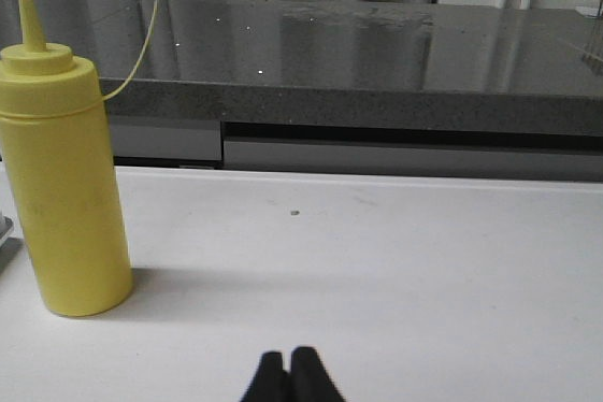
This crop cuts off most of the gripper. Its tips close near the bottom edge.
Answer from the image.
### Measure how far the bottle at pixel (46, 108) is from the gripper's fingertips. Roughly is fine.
about 9 inches

